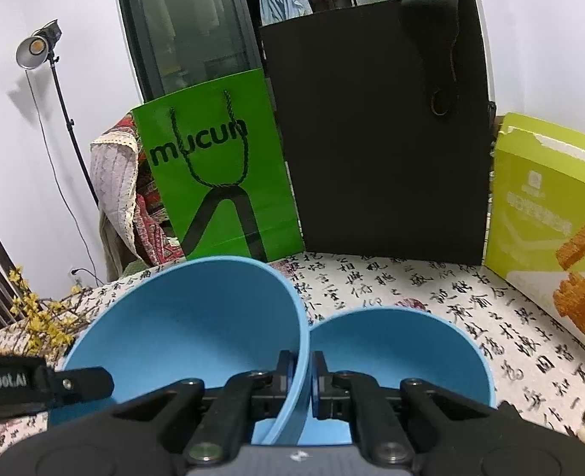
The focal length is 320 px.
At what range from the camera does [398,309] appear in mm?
230

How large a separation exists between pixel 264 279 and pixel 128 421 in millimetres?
104

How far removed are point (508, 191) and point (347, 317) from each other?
231 millimetres

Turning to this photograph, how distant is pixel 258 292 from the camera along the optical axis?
16.3 centimetres

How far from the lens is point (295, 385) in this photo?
3.62 inches

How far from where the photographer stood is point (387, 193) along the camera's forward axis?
14.76 inches

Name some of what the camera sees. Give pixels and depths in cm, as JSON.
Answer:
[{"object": "yellow-green snack box", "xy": [563, 231], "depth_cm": 22.3}, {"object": "smaller blue bowl", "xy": [401, 351], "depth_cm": 23.6}, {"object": "large blue bowl", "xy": [197, 312], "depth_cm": 18.7}]

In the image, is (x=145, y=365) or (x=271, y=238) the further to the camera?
(x=271, y=238)

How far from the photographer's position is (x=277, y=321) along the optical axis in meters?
0.155

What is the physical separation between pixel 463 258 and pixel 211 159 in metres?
0.347

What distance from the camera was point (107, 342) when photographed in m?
0.160

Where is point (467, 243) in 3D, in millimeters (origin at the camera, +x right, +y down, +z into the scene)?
(218, 1, 355)

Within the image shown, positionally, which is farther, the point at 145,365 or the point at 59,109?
the point at 59,109

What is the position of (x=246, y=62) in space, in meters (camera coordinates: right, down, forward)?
(-0.275, -1.050, 1.670)

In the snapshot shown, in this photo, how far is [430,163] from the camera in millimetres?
331

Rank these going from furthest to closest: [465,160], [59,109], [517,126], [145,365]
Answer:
1. [59,109]
2. [465,160]
3. [517,126]
4. [145,365]

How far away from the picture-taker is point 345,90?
334 millimetres

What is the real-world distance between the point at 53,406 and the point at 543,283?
0.419m
